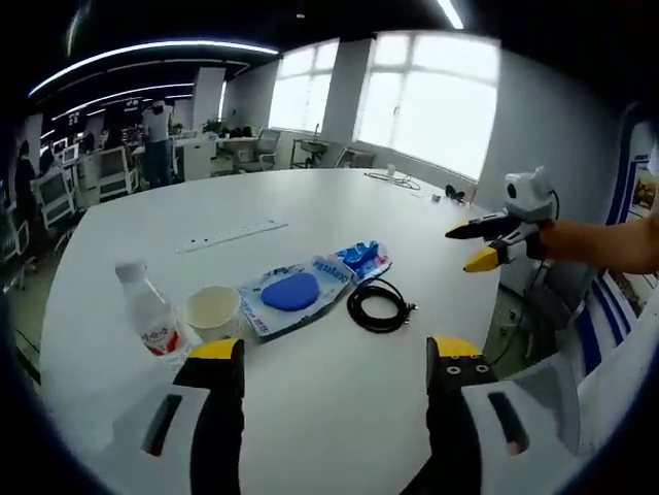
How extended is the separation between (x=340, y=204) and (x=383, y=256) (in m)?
0.368

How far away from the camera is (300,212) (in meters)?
0.696

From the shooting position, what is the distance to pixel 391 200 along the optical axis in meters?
1.025

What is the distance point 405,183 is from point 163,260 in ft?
5.053

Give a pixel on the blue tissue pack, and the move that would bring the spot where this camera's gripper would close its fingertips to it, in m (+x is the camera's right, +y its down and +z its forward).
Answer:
(361, 258), offset (0.062, -0.021, 0.352)

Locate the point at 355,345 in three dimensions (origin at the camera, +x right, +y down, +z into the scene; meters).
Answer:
(0.031, 0.154, 0.305)

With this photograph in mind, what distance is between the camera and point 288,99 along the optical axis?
11.364ft

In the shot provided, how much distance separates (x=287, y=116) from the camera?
3.601 m

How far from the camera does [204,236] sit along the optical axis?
478mm

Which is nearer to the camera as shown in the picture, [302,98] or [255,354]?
[255,354]

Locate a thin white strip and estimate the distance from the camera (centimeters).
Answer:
(230,236), 49.9 centimeters

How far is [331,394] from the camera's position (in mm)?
229

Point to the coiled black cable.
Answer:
(379, 307)

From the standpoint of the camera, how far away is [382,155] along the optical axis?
2562 millimetres

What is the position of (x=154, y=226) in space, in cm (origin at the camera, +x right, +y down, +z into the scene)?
(-52.7, -5.5, 46.9)

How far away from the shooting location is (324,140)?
313.2 centimetres

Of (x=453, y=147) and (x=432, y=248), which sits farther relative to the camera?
(x=453, y=147)

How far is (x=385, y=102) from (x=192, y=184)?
8.357ft

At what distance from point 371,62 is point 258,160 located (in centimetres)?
217.6

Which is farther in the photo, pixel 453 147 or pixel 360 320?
pixel 453 147
